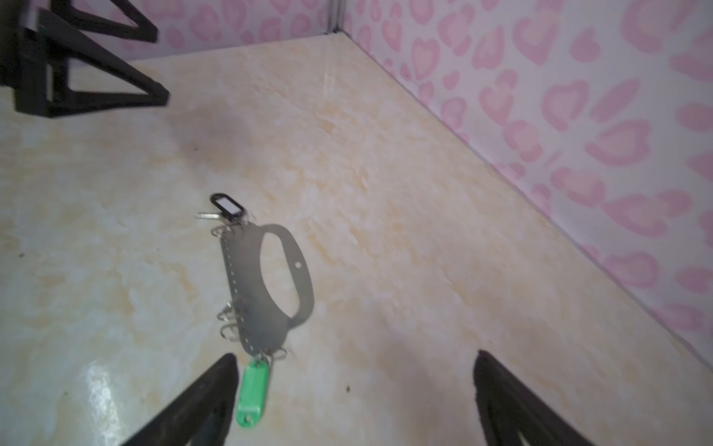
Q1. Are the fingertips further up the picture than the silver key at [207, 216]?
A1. No.

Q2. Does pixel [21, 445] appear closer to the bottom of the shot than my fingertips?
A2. Yes.

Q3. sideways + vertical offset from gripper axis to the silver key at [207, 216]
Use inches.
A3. Left by 7.0 in, then down by 1.7 in.

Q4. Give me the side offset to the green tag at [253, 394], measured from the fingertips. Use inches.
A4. Left by 3.4 in.

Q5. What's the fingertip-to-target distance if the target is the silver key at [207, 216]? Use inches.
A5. 11.1 in.

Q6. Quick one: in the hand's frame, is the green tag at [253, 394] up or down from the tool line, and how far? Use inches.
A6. Down by 5.4 in.

